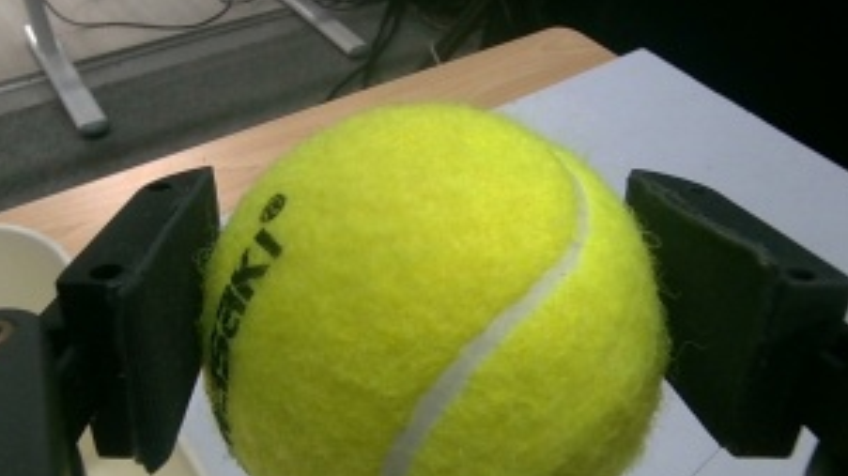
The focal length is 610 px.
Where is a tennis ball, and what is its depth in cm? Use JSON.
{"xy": [435, 328], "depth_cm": 6.9}
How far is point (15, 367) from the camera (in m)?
0.07
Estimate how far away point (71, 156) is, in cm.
144.5
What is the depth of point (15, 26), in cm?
179.3
